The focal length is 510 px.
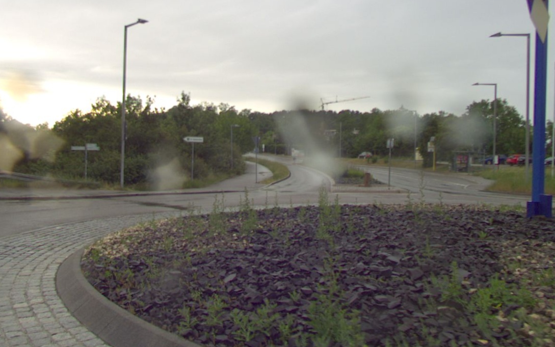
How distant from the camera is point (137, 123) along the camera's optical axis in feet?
117

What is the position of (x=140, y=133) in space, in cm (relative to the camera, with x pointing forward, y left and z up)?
(3517, 977, 278)

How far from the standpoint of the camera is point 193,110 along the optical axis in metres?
47.9

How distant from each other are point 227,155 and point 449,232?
4222 centimetres

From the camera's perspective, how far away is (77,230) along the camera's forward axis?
11.3 m

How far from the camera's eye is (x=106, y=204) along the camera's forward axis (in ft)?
61.6

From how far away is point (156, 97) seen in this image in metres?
36.5

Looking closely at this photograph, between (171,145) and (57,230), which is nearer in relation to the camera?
(57,230)

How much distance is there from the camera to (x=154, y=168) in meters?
32.4

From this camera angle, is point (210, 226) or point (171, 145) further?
point (171, 145)

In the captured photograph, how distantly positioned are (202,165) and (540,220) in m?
29.0

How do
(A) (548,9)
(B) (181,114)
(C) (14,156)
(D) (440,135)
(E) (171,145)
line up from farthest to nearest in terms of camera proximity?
(D) (440,135)
(B) (181,114)
(E) (171,145)
(C) (14,156)
(A) (548,9)

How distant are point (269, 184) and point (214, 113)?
50.9 feet

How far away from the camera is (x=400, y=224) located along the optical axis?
29.1 ft

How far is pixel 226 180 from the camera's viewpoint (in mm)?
41998

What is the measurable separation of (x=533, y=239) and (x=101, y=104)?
3496 cm

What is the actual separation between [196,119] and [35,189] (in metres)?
25.9

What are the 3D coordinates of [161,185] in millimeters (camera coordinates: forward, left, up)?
(32377, 7571, -774)

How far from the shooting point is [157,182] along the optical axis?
3224 cm

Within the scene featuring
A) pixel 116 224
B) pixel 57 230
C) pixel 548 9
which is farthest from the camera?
pixel 116 224

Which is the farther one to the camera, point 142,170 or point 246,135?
point 246,135

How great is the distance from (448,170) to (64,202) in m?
55.6

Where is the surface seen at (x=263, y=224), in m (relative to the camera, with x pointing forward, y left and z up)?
(10.09, 0.31, -0.97)
